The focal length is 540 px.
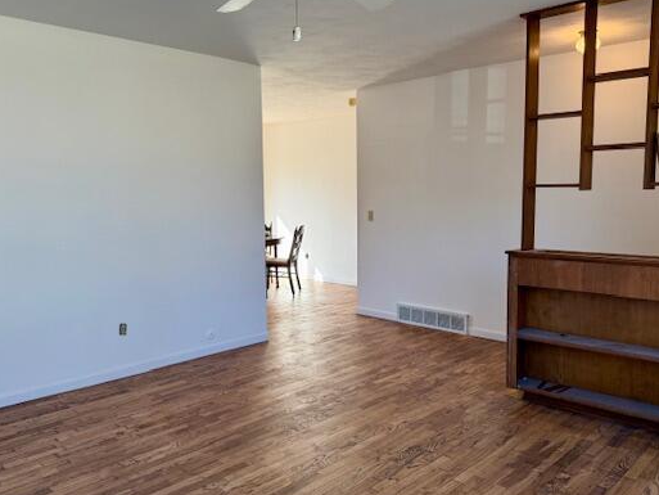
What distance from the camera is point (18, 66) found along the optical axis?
11.7 ft

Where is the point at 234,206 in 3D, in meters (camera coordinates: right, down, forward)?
(-0.88, -0.38, 4.93)

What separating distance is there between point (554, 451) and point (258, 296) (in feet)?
9.84

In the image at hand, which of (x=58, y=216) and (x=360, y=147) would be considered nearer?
(x=58, y=216)

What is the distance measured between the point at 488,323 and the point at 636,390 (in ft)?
6.15

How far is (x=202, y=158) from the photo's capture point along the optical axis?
183 inches

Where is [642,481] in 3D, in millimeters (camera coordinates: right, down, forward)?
(1536, 1145, 2661)

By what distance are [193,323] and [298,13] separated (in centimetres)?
269

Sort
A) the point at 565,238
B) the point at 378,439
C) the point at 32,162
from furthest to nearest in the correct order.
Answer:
the point at 565,238 → the point at 32,162 → the point at 378,439

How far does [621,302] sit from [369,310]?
322 cm

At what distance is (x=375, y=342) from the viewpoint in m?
5.17

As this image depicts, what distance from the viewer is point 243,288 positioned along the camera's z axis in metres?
5.05

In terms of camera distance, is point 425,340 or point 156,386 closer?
point 156,386

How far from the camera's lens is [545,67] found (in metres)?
4.70

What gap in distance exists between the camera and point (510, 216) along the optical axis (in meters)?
4.98

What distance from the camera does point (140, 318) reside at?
4332mm

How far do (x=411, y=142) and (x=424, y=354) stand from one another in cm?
228

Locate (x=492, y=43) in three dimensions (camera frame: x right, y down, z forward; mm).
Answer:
(1292, -1619, 4243)

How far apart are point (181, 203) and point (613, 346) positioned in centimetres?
338

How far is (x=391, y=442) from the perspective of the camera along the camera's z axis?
10.1 feet

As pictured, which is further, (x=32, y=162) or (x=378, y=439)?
(x=32, y=162)

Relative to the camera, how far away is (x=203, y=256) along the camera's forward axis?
4.72 metres

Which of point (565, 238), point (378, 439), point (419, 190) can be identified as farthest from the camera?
point (419, 190)
